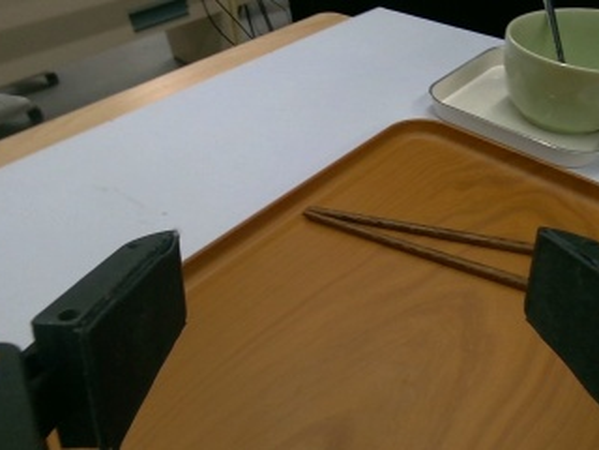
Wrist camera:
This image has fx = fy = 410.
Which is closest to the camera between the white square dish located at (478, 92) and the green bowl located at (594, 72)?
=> green bowl
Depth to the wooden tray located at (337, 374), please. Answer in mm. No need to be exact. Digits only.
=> 193
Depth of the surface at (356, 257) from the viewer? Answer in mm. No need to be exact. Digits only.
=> 242
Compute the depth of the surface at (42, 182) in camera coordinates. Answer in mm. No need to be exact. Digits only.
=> 327
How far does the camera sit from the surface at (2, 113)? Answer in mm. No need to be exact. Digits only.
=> 1488
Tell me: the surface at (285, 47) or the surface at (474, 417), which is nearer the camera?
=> surface at (474, 417)
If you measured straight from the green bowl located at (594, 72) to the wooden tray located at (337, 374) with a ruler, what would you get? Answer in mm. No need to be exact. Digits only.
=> 251
